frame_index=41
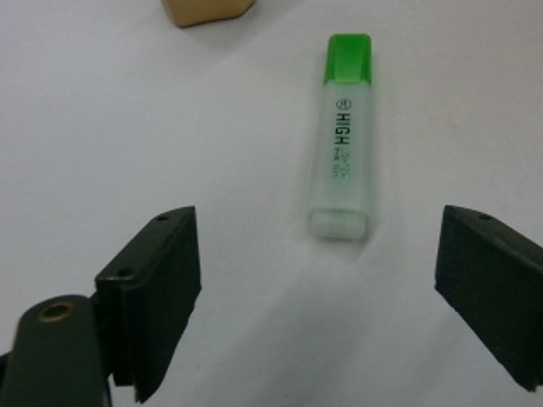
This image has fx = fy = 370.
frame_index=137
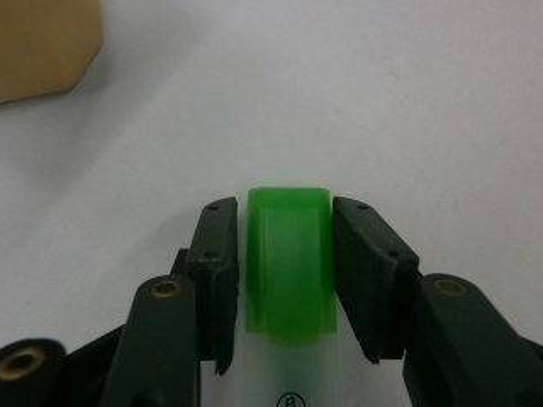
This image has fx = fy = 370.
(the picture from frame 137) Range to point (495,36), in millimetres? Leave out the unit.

143

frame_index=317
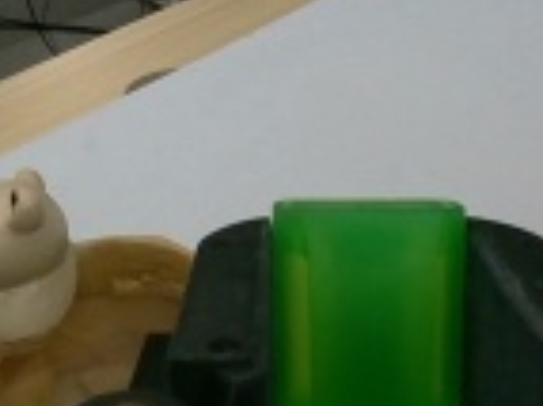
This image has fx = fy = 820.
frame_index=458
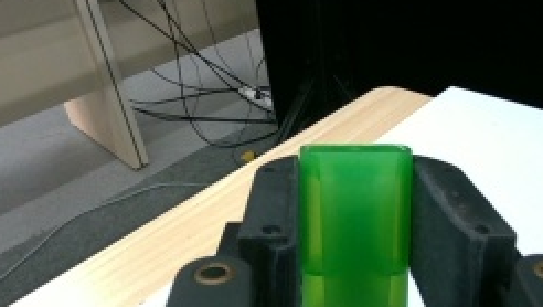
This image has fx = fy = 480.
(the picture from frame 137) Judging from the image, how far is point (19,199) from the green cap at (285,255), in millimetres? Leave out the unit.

89

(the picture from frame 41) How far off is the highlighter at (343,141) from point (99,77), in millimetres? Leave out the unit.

162

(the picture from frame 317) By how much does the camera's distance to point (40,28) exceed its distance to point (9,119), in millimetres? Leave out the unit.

1607

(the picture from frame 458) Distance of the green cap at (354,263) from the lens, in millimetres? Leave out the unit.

92

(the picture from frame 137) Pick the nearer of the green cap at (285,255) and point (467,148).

green cap at (285,255)

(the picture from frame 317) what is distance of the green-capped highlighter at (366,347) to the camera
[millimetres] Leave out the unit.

92

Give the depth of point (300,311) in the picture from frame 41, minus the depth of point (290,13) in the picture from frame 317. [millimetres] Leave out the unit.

-355

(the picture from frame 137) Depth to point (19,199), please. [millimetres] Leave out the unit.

113

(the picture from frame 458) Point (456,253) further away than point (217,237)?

No

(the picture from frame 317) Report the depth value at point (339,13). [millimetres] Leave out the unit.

494

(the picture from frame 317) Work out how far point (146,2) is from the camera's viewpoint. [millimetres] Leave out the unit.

2101

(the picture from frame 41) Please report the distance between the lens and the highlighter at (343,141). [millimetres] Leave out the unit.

168

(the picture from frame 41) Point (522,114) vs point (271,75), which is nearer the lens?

point (522,114)

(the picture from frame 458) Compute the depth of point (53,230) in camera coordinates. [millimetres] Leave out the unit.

1604

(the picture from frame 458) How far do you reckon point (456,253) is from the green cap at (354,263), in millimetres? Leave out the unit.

24

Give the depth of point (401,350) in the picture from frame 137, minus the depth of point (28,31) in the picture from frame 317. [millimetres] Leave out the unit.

-1980

